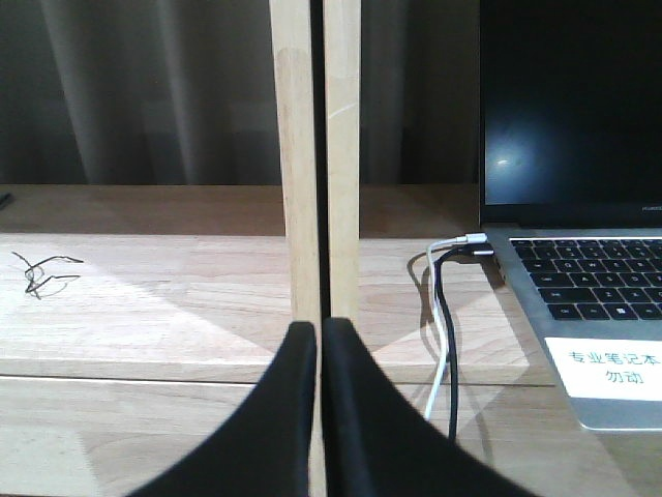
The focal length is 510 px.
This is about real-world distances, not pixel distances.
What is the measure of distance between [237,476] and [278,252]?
0.403 metres

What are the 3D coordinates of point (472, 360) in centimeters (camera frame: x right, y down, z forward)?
(9.8, 8.6, 33.0)

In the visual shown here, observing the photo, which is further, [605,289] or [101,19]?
[101,19]

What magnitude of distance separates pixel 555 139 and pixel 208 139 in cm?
41.7

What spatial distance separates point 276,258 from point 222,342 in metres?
0.115

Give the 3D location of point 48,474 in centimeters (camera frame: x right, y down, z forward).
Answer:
(-21.4, 19.6, 40.7)

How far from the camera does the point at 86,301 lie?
403mm

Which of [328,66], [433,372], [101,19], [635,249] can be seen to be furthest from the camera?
[101,19]

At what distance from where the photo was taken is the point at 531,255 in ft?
1.400

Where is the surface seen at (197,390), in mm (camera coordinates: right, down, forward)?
(-84, 113, 353)

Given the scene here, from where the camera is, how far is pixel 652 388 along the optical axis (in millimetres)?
287

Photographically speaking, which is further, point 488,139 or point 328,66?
point 488,139

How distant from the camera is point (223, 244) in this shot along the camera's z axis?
1.570ft

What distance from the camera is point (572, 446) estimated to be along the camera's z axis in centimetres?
34.3

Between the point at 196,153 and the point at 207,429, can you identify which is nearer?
the point at 207,429

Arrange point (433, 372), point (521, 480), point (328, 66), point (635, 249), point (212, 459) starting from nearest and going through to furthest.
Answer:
1. point (212, 459)
2. point (328, 66)
3. point (433, 372)
4. point (521, 480)
5. point (635, 249)

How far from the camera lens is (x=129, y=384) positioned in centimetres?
35.3

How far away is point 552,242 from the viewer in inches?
17.55

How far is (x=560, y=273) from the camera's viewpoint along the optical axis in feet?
1.308

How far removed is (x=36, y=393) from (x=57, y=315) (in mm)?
57

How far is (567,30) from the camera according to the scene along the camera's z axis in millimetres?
446

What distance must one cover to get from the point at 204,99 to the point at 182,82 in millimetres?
33

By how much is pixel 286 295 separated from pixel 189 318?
0.074 meters
